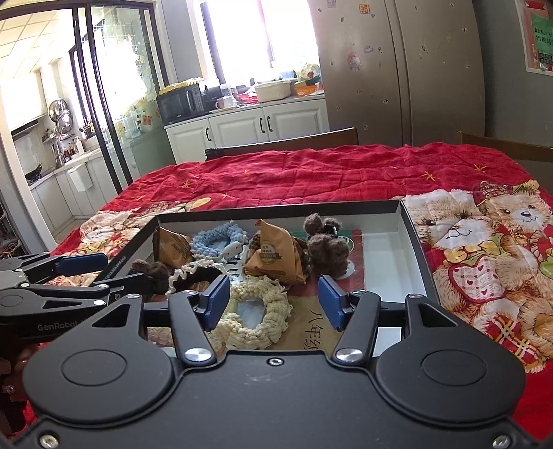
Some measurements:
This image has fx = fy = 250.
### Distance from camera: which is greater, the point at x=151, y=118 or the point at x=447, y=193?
The point at x=151, y=118.

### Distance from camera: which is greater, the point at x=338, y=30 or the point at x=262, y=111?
The point at x=262, y=111.

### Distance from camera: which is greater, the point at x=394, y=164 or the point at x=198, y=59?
The point at x=198, y=59.

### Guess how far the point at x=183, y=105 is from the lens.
Approximately 1.84 m.

